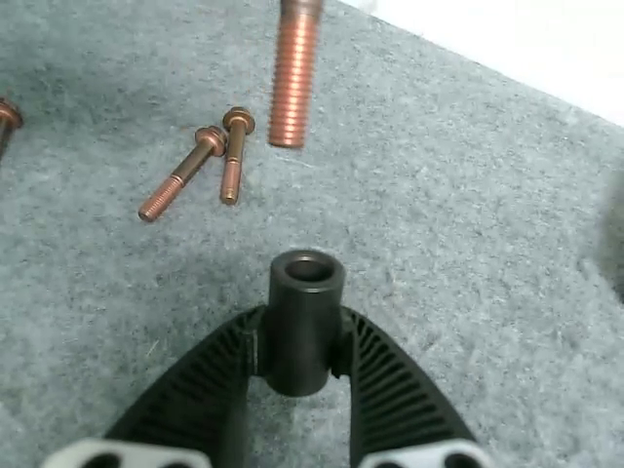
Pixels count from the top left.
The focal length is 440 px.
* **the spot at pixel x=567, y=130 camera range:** 366 millimeters.
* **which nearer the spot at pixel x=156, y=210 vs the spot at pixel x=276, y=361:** The spot at pixel x=276, y=361.
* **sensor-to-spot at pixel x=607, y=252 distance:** 279 millimeters.
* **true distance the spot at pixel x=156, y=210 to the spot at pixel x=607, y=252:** 273 millimeters.
